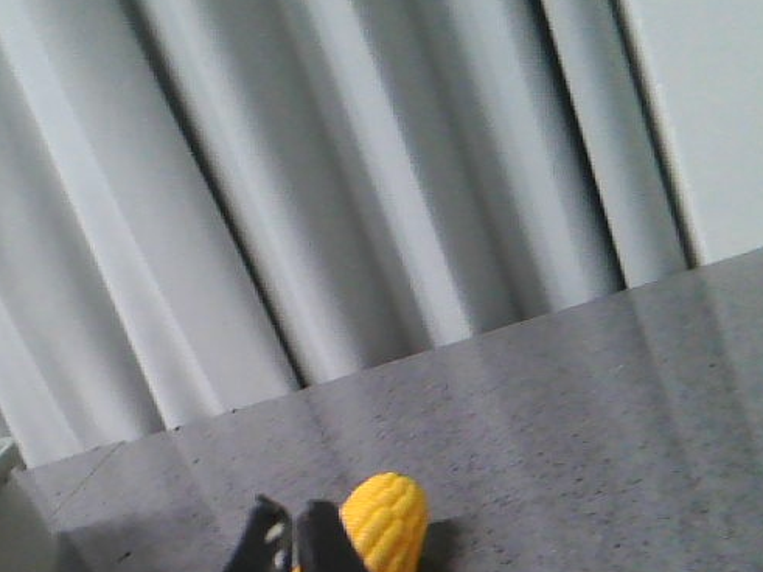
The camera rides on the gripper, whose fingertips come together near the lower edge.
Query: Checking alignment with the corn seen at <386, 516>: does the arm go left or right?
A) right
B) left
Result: A
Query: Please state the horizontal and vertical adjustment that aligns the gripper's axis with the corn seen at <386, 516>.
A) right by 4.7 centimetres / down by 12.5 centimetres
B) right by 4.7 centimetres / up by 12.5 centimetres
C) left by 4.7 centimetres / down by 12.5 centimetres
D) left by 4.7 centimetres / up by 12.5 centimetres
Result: A
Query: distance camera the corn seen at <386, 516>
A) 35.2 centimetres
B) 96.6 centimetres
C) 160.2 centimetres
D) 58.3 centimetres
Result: A
